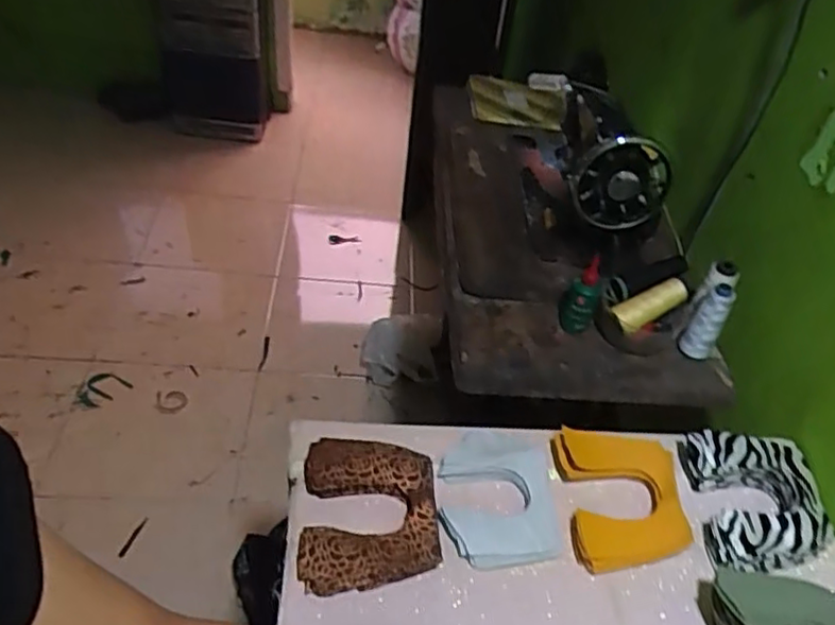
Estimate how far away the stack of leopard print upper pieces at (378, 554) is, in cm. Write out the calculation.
Edges: (364, 440), (364, 591)
Real span ≈ 15.3 cm
Apparent span = 591 − 440 = 151 px
Focal length ≈ 690 px
Distance from the camera = focal length × real span ÷ apparent span = 690 × 15.3 ÷ 151 = 69.9 cm
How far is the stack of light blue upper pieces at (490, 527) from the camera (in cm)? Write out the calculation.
Edges: (498, 432), (498, 568)
Real span ≈ 14.5 cm
Apparent span = 568 − 432 = 136 px
Distance from the camera = focal length × real span ÷ apparent span = 690 × 14.5 ÷ 136 = 73.6 cm
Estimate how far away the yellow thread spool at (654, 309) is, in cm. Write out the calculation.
Edges: (618, 323), (686, 285)
Real span ≈ 10.5 cm
Apparent span = √((686 − 618)² + (323 − 285)²) = 78 px
Distance from the camera = focal length × real span ÷ apparent span = 690 × 10.5 ÷ 78 = 92.9 cm
